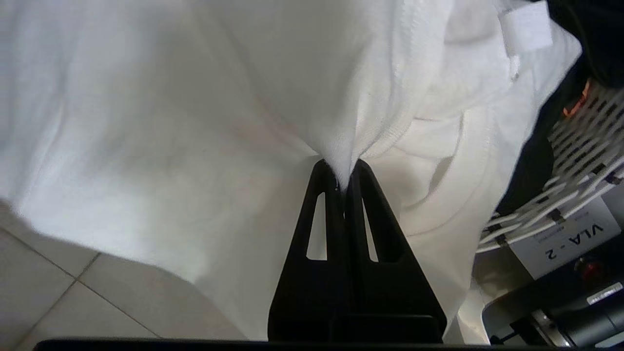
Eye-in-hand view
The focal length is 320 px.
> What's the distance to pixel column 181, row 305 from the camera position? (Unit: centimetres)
68.6 cm
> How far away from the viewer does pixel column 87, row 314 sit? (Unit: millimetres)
697 mm
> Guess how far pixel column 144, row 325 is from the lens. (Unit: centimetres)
70.5 cm
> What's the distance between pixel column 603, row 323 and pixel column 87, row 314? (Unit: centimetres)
91.6 cm
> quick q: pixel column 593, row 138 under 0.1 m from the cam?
No
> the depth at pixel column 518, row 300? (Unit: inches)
15.0 in
